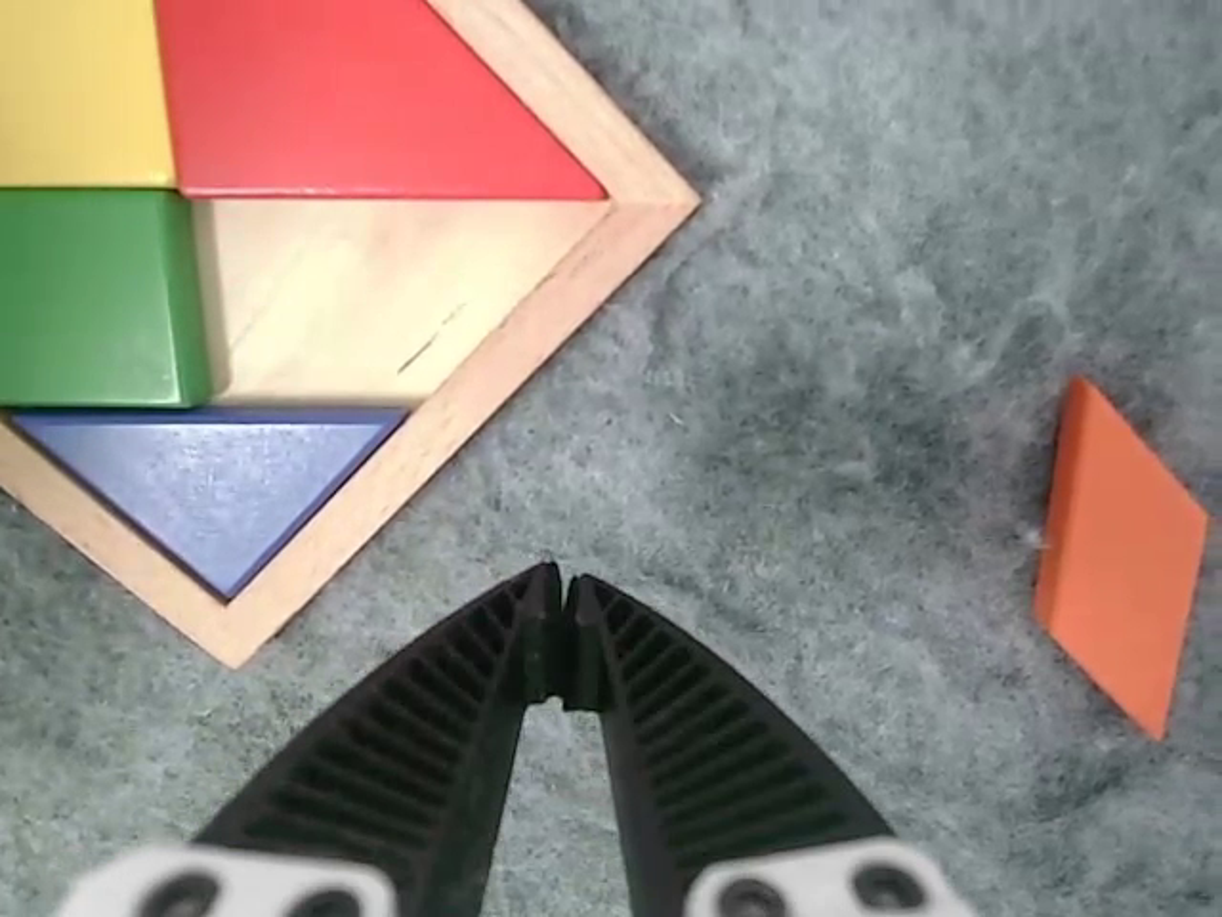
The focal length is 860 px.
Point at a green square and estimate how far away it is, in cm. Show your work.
Position in the image: (100, 272)
Edge pixels: (105, 190), (105, 405)
Span in pixels = 405 − 190 = 215 px
Real span ≈ 3.5 cm
Depth = focal length × real span ÷ span in pixels = 860 × 3.5 ÷ 215 = 14.0 cm
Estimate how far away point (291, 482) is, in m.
0.151
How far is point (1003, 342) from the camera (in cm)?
15.2
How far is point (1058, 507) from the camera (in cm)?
15.8
